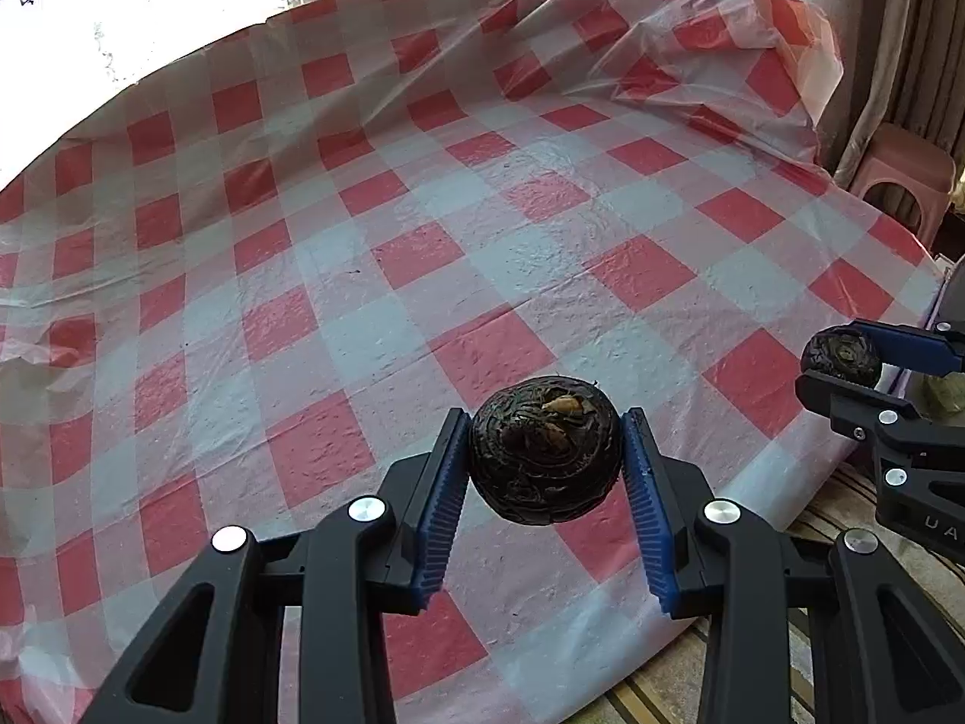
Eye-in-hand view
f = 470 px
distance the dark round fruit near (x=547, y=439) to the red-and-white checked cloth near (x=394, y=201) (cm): 32.8
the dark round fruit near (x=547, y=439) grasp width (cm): 3.7
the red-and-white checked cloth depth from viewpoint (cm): 38.2
